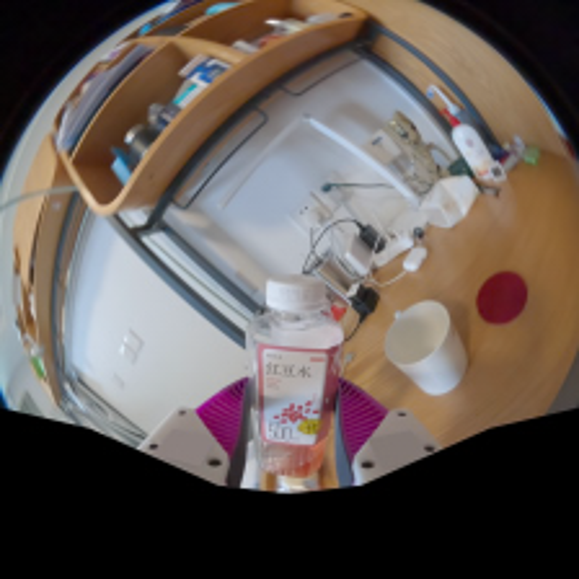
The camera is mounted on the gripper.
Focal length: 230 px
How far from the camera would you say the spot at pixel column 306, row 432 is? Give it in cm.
11.7
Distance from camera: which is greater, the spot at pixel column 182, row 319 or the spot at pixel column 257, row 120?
spot at pixel column 182, row 319
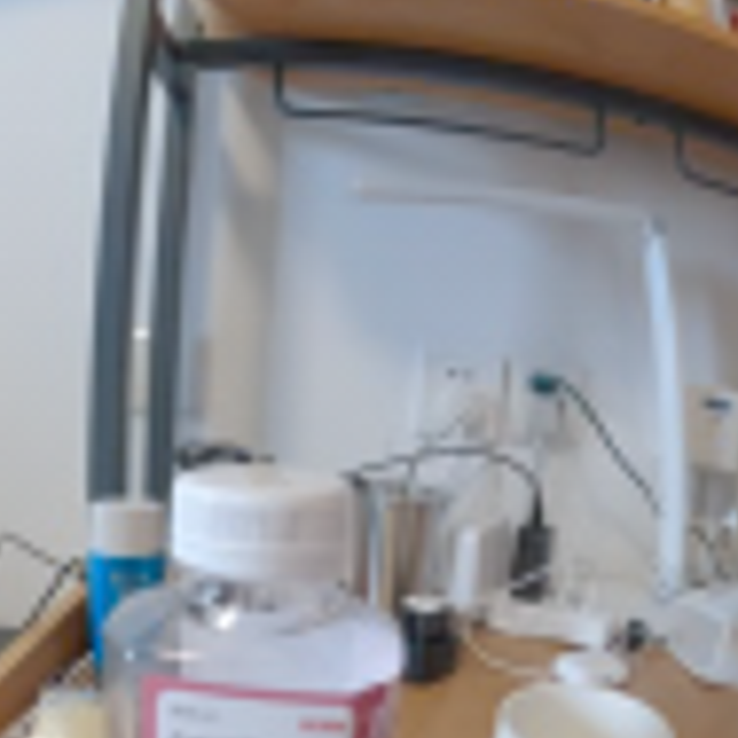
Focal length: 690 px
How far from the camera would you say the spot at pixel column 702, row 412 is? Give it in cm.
64.9
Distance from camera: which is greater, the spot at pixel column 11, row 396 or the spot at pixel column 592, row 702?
spot at pixel column 11, row 396
